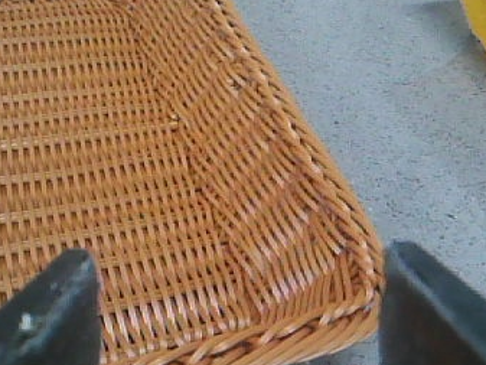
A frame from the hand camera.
**The brown wicker basket near column 22, row 80: left or right of the hand?**
left

**Does the TCP fall short of the brown wicker basket near column 22, row 80 after 0.12m along its heading? Reply YES or NO.**
YES

